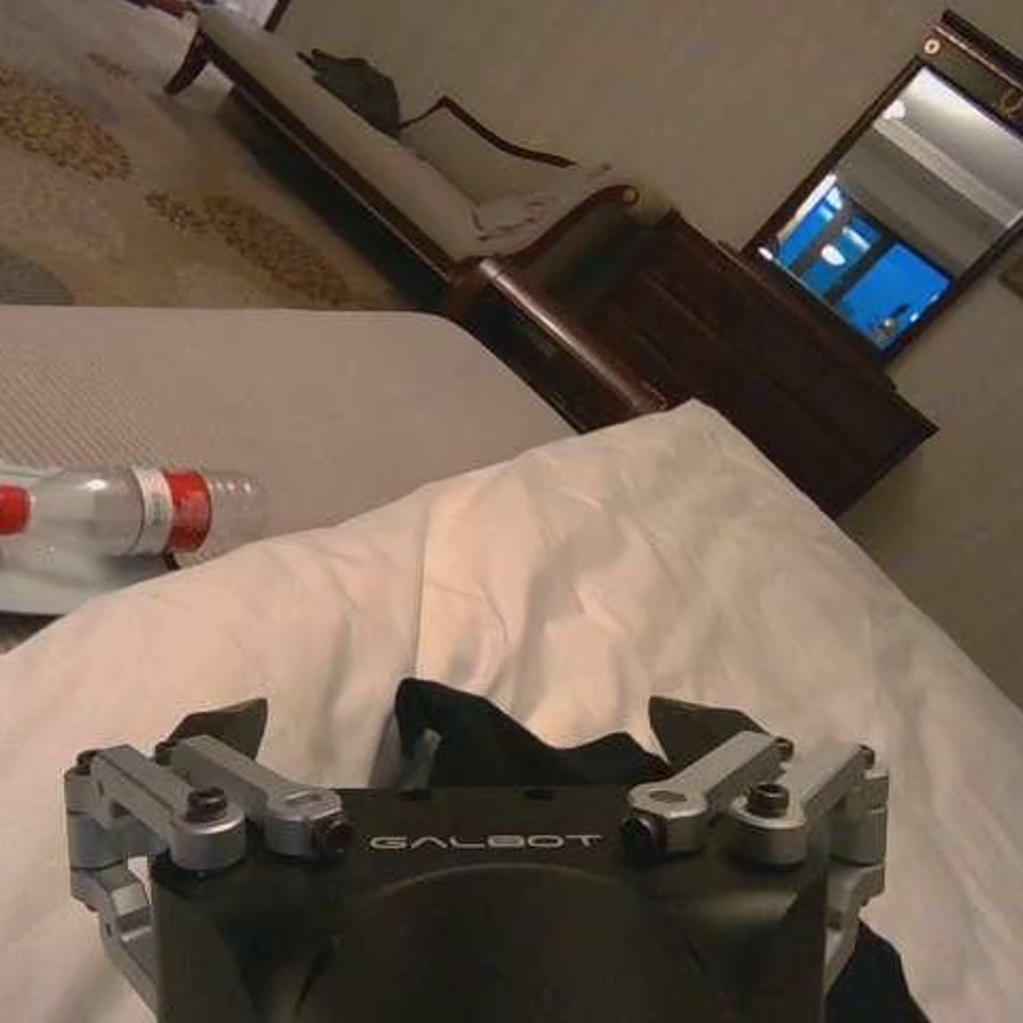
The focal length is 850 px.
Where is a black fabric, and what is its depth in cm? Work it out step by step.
Pixel: (352, 79)
Edges: (314, 49), (399, 116)
Span in the image = √((399 − 314)² + (116 − 49)²) = 108 px
Actual span ≈ 45.4 cm
Depth = focal length × actual span ÷ span in the image = 850 × 45.4 ÷ 108 = 357.3 cm
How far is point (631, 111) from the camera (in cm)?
328.6
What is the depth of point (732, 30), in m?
3.090
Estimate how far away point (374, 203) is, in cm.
308.5
